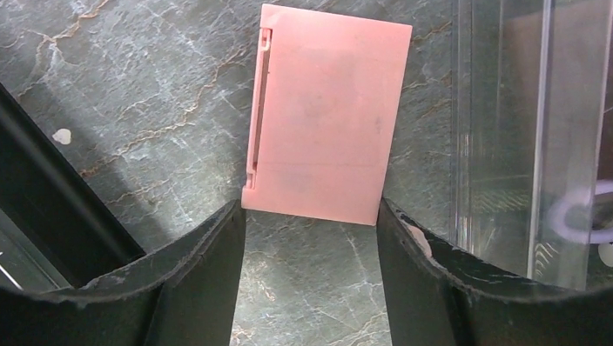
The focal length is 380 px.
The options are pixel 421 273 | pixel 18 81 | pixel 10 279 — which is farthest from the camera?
pixel 18 81

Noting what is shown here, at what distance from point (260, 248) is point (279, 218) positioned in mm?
15

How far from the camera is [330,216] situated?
0.481ft

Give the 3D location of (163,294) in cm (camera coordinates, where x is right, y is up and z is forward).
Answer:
(-2.4, -2.1, 6.5)

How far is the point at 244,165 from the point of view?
149 millimetres

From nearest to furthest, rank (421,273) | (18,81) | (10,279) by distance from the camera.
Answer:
1. (421,273)
2. (10,279)
3. (18,81)

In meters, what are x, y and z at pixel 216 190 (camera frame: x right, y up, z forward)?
(-0.036, -0.007, 0.152)

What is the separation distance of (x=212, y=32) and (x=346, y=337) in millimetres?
138

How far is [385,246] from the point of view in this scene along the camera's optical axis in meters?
0.126

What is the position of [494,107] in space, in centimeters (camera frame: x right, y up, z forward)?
(7.1, 2.5, 13.9)

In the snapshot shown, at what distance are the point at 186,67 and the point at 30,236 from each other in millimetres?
76

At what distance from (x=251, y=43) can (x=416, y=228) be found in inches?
3.43

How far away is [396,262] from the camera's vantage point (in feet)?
0.360

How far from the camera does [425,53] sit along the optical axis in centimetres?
13.6

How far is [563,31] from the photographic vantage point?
0.130 meters

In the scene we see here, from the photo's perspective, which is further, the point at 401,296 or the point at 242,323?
the point at 242,323

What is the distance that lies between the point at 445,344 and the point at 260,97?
0.321 ft

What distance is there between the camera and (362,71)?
0.130m

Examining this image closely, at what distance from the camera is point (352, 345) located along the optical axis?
6.60 inches

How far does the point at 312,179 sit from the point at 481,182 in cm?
6.8

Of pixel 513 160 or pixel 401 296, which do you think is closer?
pixel 401 296

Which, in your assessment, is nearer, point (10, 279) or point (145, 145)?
point (10, 279)

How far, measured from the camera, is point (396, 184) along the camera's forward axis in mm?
149
